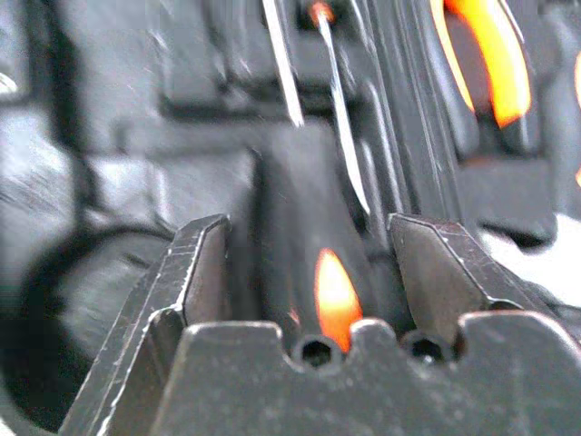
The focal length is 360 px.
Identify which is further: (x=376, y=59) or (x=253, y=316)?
(x=376, y=59)

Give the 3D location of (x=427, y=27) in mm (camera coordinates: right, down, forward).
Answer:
(55, -74, 141)

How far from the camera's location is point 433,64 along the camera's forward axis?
0.455 ft

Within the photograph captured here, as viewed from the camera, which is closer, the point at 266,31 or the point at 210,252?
the point at 210,252

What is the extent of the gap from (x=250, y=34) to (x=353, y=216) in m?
0.075

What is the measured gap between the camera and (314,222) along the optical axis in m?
0.115

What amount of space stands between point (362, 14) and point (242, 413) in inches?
5.63

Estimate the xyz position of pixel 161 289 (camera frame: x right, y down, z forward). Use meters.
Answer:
(-0.023, 0.013, 0.065)

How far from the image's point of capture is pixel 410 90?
13.5cm

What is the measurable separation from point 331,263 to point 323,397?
0.213 ft

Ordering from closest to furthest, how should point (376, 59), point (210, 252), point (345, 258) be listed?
point (210, 252) < point (345, 258) < point (376, 59)

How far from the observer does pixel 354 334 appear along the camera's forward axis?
58 millimetres

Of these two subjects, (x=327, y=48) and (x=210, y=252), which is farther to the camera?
(x=327, y=48)

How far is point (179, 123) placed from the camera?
120 mm

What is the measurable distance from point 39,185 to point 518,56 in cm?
18.4

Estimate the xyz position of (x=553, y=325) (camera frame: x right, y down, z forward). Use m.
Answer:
(0.040, 0.017, 0.054)

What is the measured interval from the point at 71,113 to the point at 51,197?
3.0cm

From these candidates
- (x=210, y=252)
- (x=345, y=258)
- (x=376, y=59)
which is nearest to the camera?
(x=210, y=252)

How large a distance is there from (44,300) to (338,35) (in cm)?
13.2

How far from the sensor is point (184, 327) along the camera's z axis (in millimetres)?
62

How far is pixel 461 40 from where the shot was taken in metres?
0.154

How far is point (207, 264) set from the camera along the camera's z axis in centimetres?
8.0

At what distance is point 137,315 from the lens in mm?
61
